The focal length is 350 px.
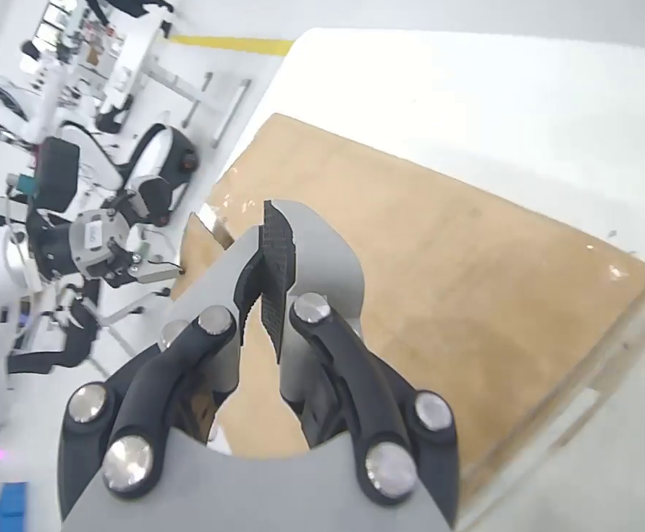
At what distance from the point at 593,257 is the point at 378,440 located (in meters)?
0.126

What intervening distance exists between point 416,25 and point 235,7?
1944 mm

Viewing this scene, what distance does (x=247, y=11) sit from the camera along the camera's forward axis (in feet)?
7.474

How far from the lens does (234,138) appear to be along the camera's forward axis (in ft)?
6.371

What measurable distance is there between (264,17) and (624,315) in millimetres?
2587

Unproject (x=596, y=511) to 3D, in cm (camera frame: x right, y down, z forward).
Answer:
(17.9, 16.1, 24.7)

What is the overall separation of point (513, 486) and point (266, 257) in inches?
11.20

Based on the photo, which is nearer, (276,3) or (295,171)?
(295,171)

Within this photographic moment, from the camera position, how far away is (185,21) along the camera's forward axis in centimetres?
329.7

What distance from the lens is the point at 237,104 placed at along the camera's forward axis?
2.013 meters

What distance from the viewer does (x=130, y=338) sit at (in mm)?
2184

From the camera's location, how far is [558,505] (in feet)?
0.859

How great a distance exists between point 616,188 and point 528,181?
0.062 metres

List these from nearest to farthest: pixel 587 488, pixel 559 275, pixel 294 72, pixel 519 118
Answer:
1. pixel 559 275
2. pixel 587 488
3. pixel 519 118
4. pixel 294 72

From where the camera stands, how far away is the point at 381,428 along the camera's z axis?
0.069m

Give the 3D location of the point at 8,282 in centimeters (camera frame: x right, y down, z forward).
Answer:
(-32.7, 2.1, 31.5)

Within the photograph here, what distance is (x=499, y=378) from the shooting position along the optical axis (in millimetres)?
153

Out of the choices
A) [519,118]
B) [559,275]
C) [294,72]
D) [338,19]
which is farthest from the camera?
[338,19]

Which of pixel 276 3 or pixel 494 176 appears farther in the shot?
pixel 276 3

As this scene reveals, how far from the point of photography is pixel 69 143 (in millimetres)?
288

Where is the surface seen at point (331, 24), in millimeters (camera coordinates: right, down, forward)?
(47, -1167, 1583)

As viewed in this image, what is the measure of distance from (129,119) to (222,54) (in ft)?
6.161

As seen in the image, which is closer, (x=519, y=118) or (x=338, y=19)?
(x=519, y=118)
